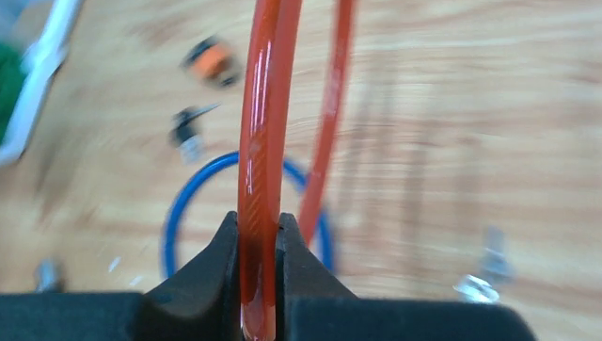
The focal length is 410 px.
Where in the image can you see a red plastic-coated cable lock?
(262, 135)

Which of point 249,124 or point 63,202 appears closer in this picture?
point 249,124

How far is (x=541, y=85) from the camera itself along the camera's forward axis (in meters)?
0.334

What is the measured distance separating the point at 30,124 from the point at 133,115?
217 millimetres

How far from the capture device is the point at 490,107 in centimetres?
34.4

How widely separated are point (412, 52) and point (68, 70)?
0.546 metres

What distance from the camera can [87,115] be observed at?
22.34 inches

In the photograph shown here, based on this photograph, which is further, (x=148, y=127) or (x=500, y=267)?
(x=148, y=127)

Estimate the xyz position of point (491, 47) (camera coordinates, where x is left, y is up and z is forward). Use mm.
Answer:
(-168, 108, 364)

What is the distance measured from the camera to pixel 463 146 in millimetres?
340

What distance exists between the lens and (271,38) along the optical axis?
0.107 m

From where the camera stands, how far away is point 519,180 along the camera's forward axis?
1.027ft

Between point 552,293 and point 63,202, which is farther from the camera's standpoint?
point 63,202

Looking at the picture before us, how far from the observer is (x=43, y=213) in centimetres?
52.3

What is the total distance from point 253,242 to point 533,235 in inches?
10.17

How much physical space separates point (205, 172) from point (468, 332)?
41.5cm

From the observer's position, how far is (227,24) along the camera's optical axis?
1.706 ft

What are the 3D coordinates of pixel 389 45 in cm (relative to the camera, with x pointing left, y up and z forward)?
(-8.8, 12.4, 40.7)
